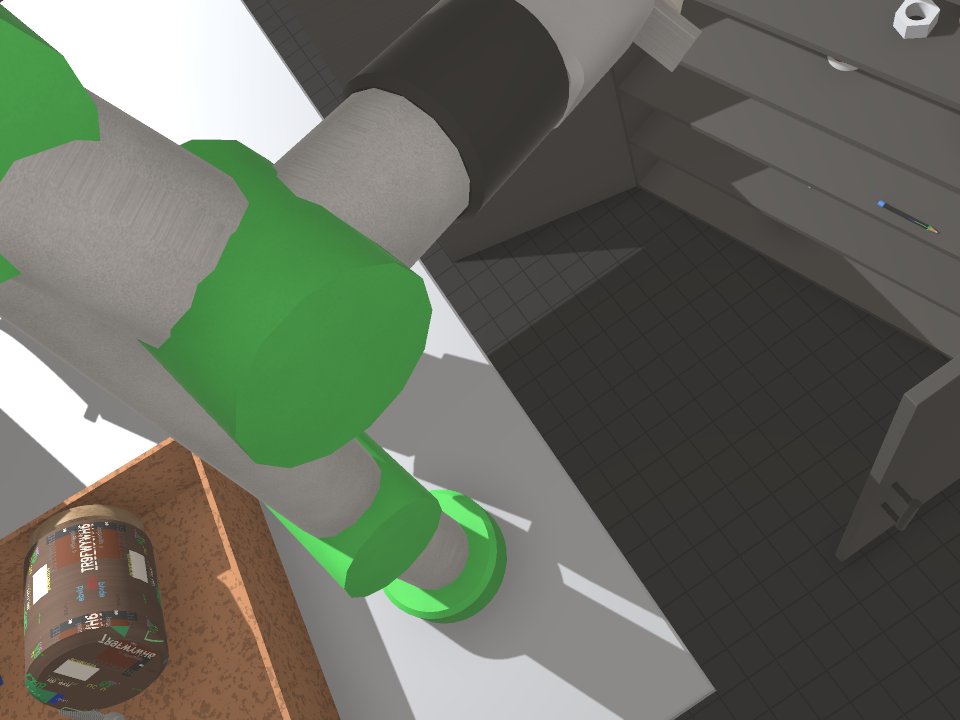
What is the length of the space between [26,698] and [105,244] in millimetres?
612

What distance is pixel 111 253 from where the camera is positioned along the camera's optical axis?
21.3 cm

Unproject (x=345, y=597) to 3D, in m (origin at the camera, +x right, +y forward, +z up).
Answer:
(-0.098, 0.645, -0.173)

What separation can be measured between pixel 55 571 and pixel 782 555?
1068mm

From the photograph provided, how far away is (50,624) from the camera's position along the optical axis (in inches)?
22.65

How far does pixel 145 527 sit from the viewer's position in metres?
0.71

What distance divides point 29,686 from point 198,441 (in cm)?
36.0

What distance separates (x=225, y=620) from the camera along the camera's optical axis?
2.171 feet

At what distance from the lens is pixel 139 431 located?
753 millimetres

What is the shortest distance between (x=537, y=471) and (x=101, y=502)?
1.089 feet

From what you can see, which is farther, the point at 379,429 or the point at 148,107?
the point at 148,107

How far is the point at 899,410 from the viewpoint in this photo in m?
0.73

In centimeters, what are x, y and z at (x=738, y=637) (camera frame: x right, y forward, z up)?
(38.6, 132.1, -41.5)

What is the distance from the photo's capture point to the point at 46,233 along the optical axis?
0.21 m

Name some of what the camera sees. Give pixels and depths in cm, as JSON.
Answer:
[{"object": "jar", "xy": [91, 610], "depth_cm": 58.0}]

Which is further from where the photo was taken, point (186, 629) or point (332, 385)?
point (186, 629)

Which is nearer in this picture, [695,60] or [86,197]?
[86,197]

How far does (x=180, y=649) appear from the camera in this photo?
26.10 inches
